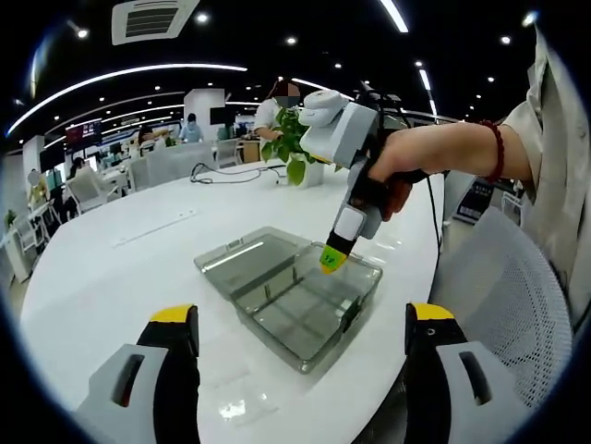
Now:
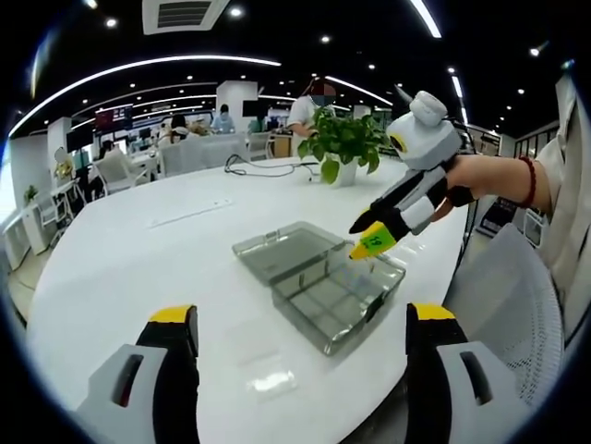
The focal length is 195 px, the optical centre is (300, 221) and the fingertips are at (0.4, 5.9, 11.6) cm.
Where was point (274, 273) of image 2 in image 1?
[238, 285]
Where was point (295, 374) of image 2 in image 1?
[269, 395]
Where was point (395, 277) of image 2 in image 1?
[372, 278]
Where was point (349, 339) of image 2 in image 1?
[327, 351]
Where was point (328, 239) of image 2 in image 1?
[294, 243]
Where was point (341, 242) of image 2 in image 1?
[308, 245]
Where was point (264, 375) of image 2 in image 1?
[237, 398]
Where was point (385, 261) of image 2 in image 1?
[359, 261]
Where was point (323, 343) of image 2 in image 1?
[295, 361]
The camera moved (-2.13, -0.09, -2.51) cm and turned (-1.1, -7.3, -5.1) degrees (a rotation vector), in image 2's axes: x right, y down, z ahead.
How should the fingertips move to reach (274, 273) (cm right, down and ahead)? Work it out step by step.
Match in image 1: (238, 285)
Lens distortion: too large to triangulate
Depth: about 26.8 cm
Right of the camera: about -3.6 cm
Down from the camera: about 7.4 cm
Offset = (right, down, depth) - fingertips = (-3.6, 7.4, 26.8) - (0.4, 5.9, 11.6) = (-4.0, 1.5, 15.2) cm
Between the fingers? no
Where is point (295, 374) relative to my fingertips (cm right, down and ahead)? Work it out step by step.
Match in image 1: (269, 395)
Lens distortion: too large to triangulate
Depth: about 16.1 cm
Right of the camera: about -0.6 cm
Down from the camera: about 16.3 cm
Offset = (right, down, depth) - fingertips = (-0.6, 16.3, 16.1) - (0.4, 5.9, 11.6) = (-1.0, 10.4, 4.5) cm
Between the fingers? no
